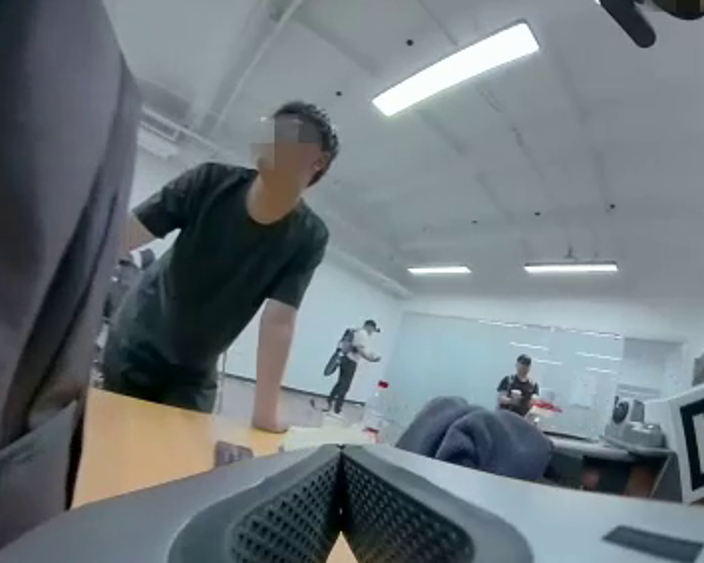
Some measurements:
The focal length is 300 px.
The range from the camera to point (575, 333) is 433 centimeters.
The range from the camera to point (520, 221) is 441 centimeters.
The range from the camera to point (364, 128) is 360 centimeters.
The range from the camera to point (426, 237) is 594 centimeters.
The range from the camera to point (432, 54) is 238 centimeters.
The range from the camera to point (528, 227) is 447 centimeters.
From the lens, point (219, 207) is about 76 centimeters away.
The segment joining point (219, 207) and point (575, 333) has a length of 550 centimeters.
